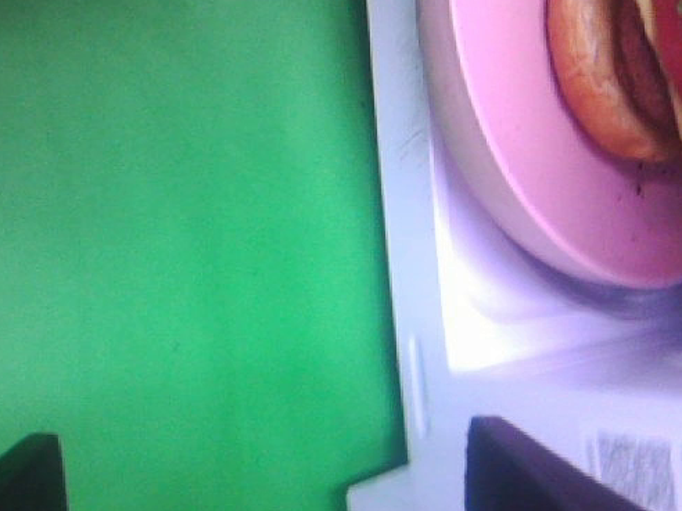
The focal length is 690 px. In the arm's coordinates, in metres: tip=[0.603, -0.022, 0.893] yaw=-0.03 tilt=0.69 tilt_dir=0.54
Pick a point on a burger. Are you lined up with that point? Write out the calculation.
Burger: at (623, 40)
Going straight down, the gripper lands at: (22, 380)
Error right in the picture ≈ 0.188 m
Error up in the picture ≈ 0.123 m
Picture right, in the arm's axes = (cos(yaw), sin(yaw)) = (cos(-0.03), sin(-0.03)) = (1.000, -0.030)
Picture up, in the arm's axes = (-sin(yaw), cos(yaw)) = (0.030, 1.000)
Move = error right · picture right + error up · picture up = 0.188 · (1.000, -0.030) + 0.123 · (0.030, 1.000) = (0.192, 0.117) m
Goal = tip + move = (0.603, -0.022) + (0.192, 0.117) = (0.795, 0.095) m
Distance to move = √(0.192² + 0.117²) = 0.225 m
Lined up (within 0.02 m)? 0.225 ≥ 0.02, so no
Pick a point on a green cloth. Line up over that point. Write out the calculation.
Green cloth: at (99, 230)
Going straight down, the gripper lands at: (22, 380)
Error right in the picture ≈ 0.026 m
Error up in the picture ≈ 0.050 m
Picture right, in the arm's axes = (cos(yaw), sin(yaw)) = (cos(-0.03), sin(-0.03)) = (1.000, -0.030)
Picture up, in the arm's axes = (-sin(yaw), cos(yaw)) = (0.030, 1.000)
Move = error right · picture right + error up · picture up = 0.026 · (1.000, -0.030) + 0.050 · (0.030, 1.000) = (0.028, 0.049) m
Goal = tip + move = (0.603, -0.022) + (0.028, 0.049) = (0.631, 0.027) m
Distance to move = √(0.028² + 0.049²) = 0.056 m
Lined up before moving (within 0.02 m)? 0.056 ≥ 0.02, so no
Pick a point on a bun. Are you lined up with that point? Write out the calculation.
Bun: at (582, 11)
Going straight down, the gripper lands at: (22, 380)
Error right in the picture ≈ 0.180 m
Error up in the picture ≈ 0.134 m
Picture right, in the arm's axes = (cos(yaw), sin(yaw)) = (cos(-0.03), sin(-0.03)) = (1.000, -0.030)
Picture up, in the arm's axes = (-sin(yaw), cos(yaw)) = (0.030, 1.000)
Move = error right · picture right + error up · picture up = 0.180 · (1.000, -0.030) + 0.134 · (0.030, 1.000) = (0.184, 0.129) m
Goal = tip + move = (0.603, -0.022) + (0.184, 0.129) = (0.787, 0.107) m
Distance to move = √(0.184² + 0.129²) = 0.225 m
Lined up (within 0.02 m)? 0.225 ≥ 0.02, so no
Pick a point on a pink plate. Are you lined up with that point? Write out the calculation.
Pink plate: at (613, 220)
Going straight down, the gripper lands at: (22, 380)
Error right in the picture ≈ 0.214 m
Error up in the picture ≈ 0.059 m
Picture right, in the arm's axes = (cos(yaw), sin(yaw)) = (cos(-0.03), sin(-0.03)) = (1.000, -0.030)
Picture up, in the arm's axes = (-sin(yaw), cos(yaw)) = (0.030, 1.000)
Move = error right · picture right + error up · picture up = 0.214 · (1.000, -0.030) + 0.059 · (0.030, 1.000) = (0.216, 0.053) m
Goal = tip + move = (0.603, -0.022) + (0.216, 0.053) = (0.819, 0.031) m
Distance to move = √(0.216² + 0.053²) = 0.222 m
Lined up (within 0.02 m)? 0.222 ≥ 0.02, so no
